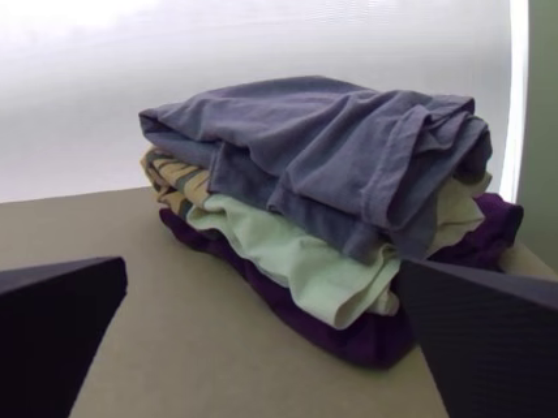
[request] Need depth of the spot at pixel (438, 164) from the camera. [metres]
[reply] 0.277
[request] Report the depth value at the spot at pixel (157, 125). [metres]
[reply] 0.424
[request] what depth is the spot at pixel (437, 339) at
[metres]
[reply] 0.091
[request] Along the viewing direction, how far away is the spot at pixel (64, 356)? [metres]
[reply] 0.078
